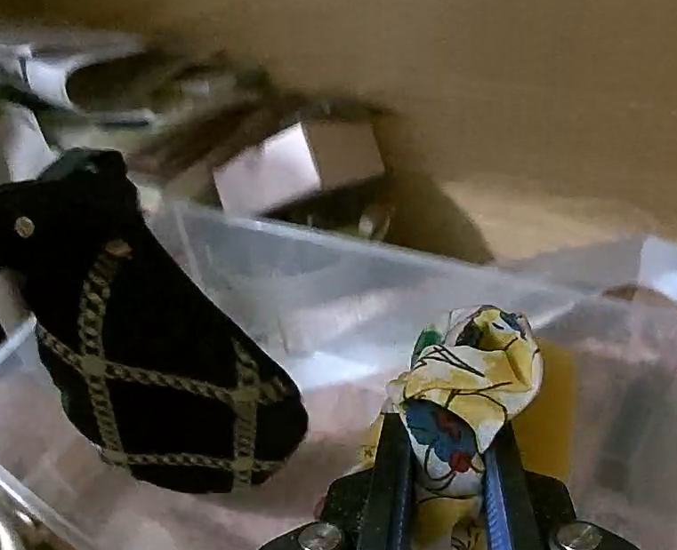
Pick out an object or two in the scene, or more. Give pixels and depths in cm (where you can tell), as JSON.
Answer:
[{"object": "clear plastic bin", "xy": [322, 280]}, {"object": "gold criss-cross", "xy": [161, 378], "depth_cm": 16.3}, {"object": "small white box", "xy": [299, 168], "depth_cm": 28.1}]

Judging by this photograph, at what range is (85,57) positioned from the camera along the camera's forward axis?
0.865ft

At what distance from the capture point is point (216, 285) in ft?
1.009

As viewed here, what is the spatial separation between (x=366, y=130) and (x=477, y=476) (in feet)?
0.846

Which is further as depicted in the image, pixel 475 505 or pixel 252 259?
pixel 252 259

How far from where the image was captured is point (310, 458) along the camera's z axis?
237mm

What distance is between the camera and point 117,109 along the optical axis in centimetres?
29.2

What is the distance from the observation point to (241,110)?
0.323m

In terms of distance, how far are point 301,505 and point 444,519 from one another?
133mm

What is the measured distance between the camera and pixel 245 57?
13.80 inches

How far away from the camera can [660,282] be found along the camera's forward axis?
268 millimetres

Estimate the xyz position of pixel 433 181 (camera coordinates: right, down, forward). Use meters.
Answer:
(0.057, -0.057, 0.328)

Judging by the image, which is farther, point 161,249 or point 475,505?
point 161,249

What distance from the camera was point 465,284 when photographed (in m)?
0.216

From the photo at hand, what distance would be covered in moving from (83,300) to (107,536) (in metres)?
0.129

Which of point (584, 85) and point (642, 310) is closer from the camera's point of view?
point (642, 310)

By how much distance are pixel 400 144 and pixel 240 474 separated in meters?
0.218

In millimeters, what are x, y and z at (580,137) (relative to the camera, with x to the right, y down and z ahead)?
(124, -74, 261)
